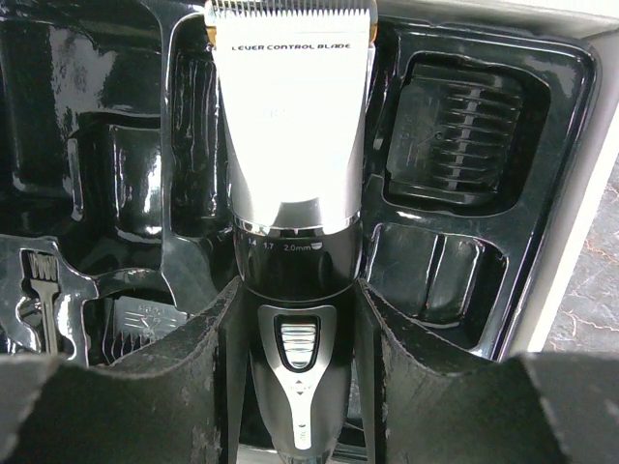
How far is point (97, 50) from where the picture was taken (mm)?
169
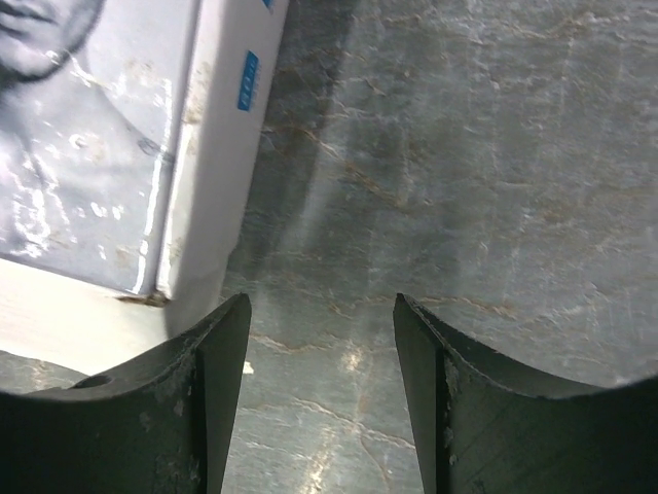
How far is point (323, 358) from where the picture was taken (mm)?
173
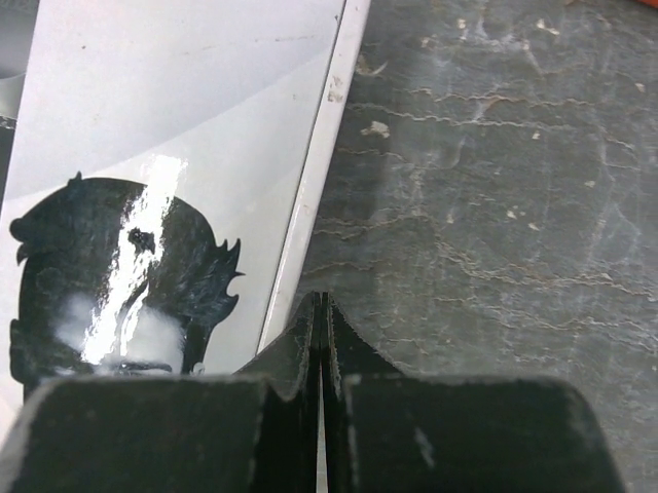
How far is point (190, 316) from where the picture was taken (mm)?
156
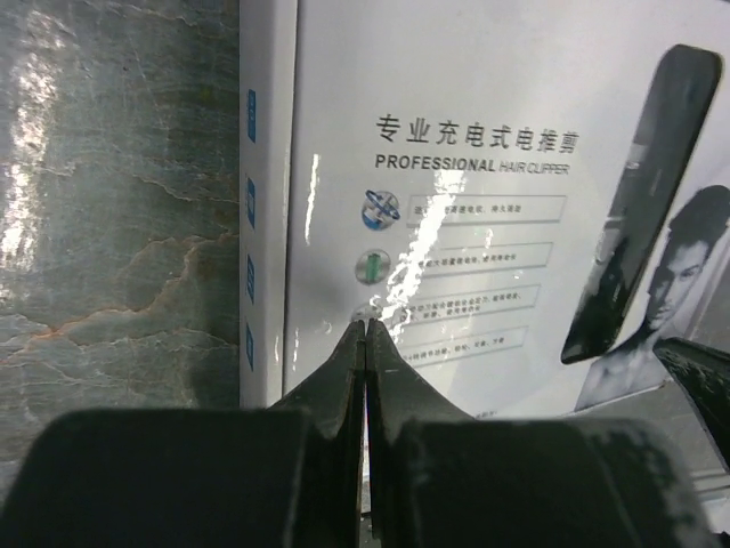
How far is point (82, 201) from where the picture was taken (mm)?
161
